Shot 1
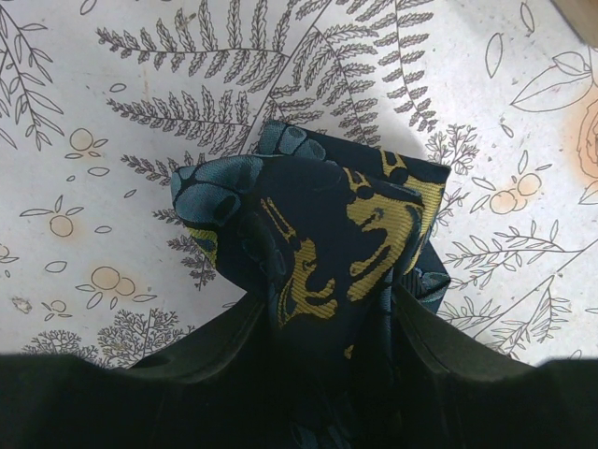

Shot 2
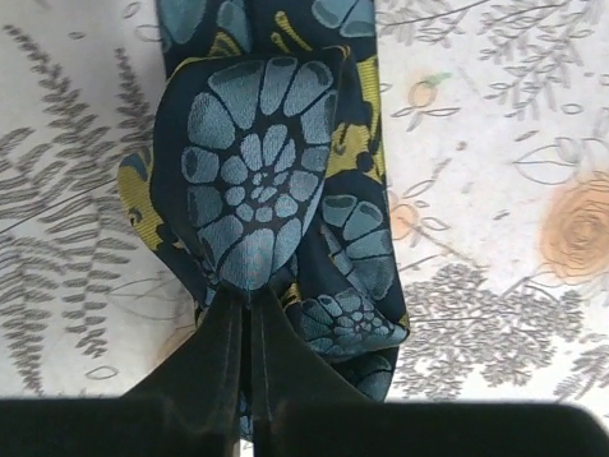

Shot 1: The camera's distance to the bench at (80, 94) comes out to 131 mm.
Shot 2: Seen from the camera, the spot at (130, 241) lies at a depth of 162 mm.
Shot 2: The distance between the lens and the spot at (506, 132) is 190 mm.
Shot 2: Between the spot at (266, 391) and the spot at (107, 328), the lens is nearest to the spot at (266, 391).
